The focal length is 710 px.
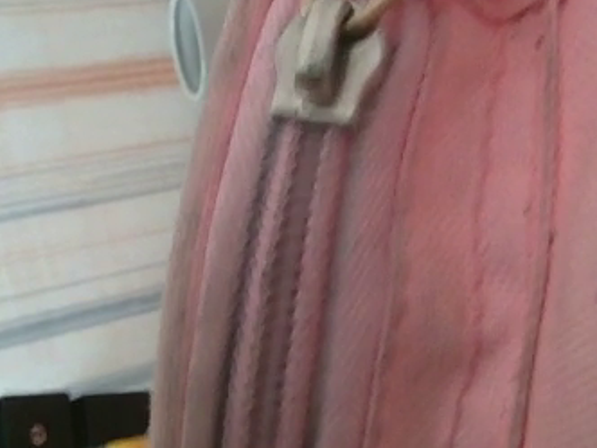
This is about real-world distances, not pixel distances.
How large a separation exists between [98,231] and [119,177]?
0.058 metres

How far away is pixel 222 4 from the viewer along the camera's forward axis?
45.5 centimetres

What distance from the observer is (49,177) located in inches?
27.37

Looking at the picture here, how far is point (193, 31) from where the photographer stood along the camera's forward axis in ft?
1.605

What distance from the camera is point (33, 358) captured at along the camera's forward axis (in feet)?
2.235

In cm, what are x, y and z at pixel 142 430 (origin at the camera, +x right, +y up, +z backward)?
(-4.4, -5.9, -20.4)

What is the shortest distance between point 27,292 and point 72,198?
97mm

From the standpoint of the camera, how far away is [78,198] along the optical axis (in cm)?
70.4

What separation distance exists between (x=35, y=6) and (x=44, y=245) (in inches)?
9.04

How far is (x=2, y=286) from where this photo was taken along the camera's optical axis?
675 millimetres

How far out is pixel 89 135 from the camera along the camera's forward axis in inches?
27.95

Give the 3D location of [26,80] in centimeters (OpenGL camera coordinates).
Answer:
(-25.8, 13.7, -69.1)

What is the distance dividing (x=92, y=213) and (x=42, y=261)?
65 mm

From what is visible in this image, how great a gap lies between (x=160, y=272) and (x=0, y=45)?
0.262 m

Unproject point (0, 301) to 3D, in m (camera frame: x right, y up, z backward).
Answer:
(-0.275, -0.072, -0.674)

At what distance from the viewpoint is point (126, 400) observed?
20.5cm

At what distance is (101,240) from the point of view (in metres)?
0.709
